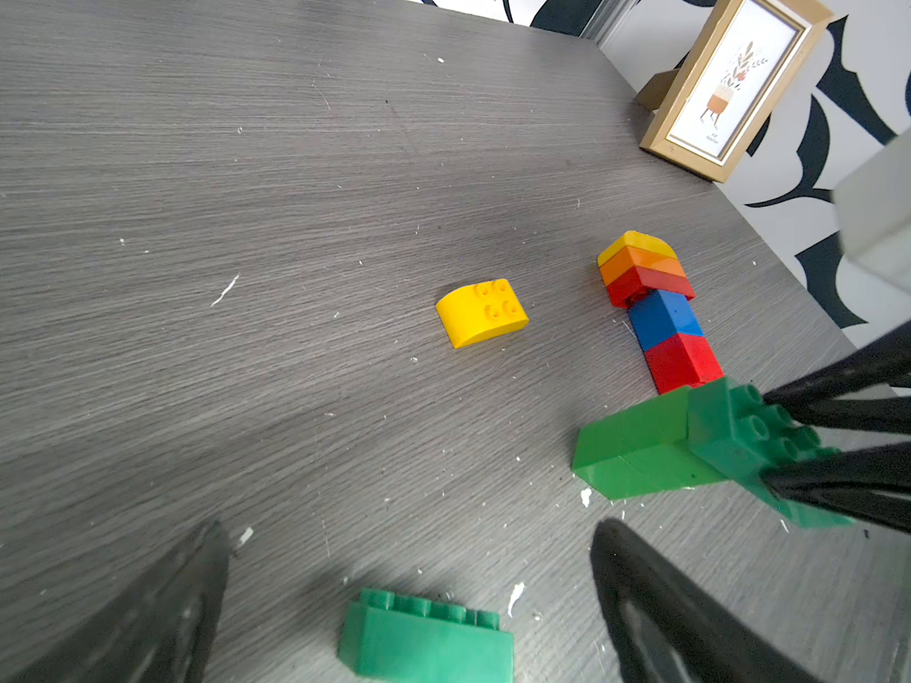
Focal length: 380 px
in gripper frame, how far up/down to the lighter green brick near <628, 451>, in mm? 57 millimetres down
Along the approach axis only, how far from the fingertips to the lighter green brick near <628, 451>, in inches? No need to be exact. 4 inches
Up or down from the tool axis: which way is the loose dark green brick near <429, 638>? down
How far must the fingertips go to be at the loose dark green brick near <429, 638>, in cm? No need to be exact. 7 centimetres
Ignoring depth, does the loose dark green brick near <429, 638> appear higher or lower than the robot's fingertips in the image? lower
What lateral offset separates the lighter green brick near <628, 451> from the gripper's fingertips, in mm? 118 millimetres to the right
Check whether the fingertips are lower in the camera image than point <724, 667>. no
